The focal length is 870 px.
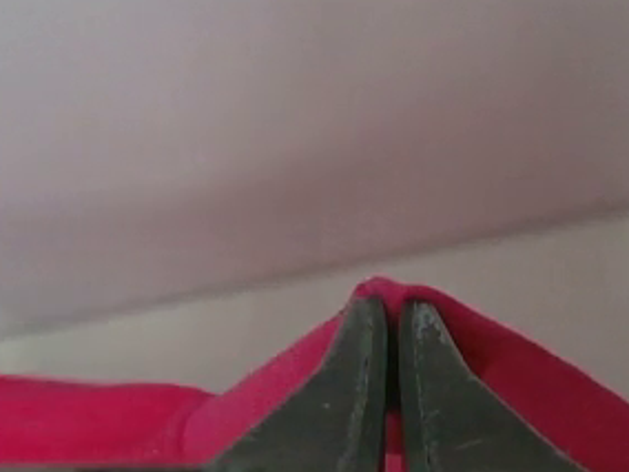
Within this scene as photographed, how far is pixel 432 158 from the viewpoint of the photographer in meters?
0.532

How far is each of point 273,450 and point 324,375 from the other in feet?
0.073

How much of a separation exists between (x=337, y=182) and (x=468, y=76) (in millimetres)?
138

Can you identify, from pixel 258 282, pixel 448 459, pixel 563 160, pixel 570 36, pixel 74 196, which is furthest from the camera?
pixel 258 282

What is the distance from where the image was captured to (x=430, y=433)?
8.7 cm

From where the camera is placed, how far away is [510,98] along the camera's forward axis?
47.2cm

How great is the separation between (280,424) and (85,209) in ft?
1.857

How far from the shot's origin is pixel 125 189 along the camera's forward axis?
60.1cm

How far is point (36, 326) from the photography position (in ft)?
2.792

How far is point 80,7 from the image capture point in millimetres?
441

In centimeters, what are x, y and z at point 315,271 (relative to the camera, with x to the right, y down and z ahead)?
(0.0, 2.6, 68.8)

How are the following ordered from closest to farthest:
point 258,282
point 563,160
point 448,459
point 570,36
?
point 448,459, point 570,36, point 563,160, point 258,282

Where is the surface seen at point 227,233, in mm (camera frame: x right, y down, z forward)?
(-65, -3, 646)

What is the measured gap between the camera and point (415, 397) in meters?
0.098

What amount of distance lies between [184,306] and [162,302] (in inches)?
0.86

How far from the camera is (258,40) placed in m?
0.450

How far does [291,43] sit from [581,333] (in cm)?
26.9

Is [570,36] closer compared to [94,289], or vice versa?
[570,36]

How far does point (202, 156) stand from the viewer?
553 millimetres

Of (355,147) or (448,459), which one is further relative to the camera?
(355,147)

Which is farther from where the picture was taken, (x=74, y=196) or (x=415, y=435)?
(x=74, y=196)

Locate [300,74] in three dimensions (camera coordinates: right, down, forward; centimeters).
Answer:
(-0.8, -8.9, 47.0)
